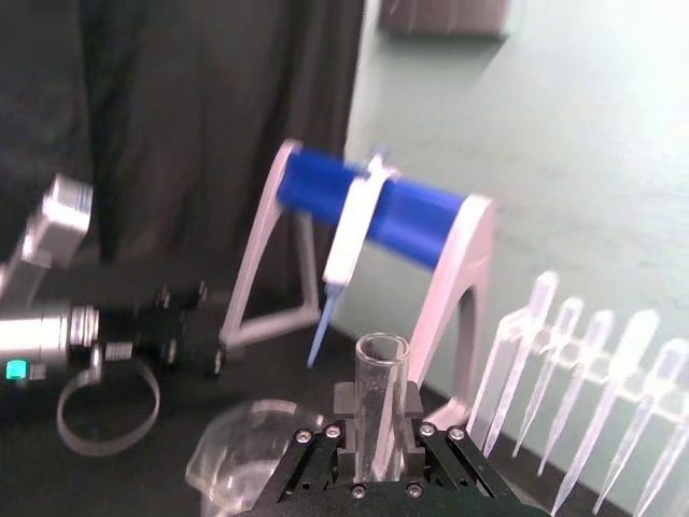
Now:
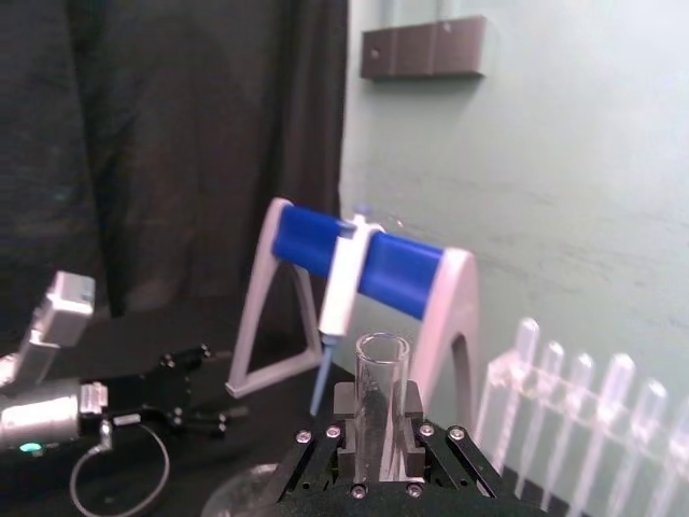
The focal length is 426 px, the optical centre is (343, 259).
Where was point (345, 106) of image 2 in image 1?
[358, 61]
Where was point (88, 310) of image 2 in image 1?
[84, 225]
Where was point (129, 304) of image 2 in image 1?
[121, 249]
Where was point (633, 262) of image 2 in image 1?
[641, 240]
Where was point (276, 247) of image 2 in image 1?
[282, 192]
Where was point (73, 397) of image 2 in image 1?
[64, 319]
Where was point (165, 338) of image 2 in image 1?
[157, 284]
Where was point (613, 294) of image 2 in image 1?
[617, 272]
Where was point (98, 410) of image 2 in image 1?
[89, 336]
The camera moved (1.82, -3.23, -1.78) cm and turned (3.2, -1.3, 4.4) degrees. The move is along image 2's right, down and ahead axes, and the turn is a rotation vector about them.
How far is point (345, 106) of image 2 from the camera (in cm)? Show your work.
Same point in image 1: (358, 61)
Lens distortion: small
Corrected for the turn = (358, 61) rotated by (-3.2, 1.3, -4.4) degrees = (353, 88)
Disparity in y = 88 − 106 = -18 px
Pixels from centre = 88 − 259 = -171 px
Depth = (focal length × move down − pixels from centre × move ahead) ÷ disparity = (426 × (-3.23) − (-171) × (-1.78)) ÷ (-18) = (-1375.98 − 304.38) ÷ (-18) = -1680.36 ÷ (-18) = 93.4 cm
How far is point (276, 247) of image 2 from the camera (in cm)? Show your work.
Same point in image 1: (282, 192)
Lens distortion: small
Corrected for the turn = (282, 192) rotated by (-3.2, 1.3, -4.4) degrees = (288, 221)
Disparity in y = 221 − 247 = -26 px
Pixels from centre = 221 − 259 = -38 px
Depth = (focal length × move down − pixels from centre × move ahead) ÷ disparity = (426 × (-3.23) − (-38) × (-1.78)) ÷ (-26) = (-1375.98 − 67.64) ÷ (-26) = -1443.62 ÷ (-26) = 55.5 cm
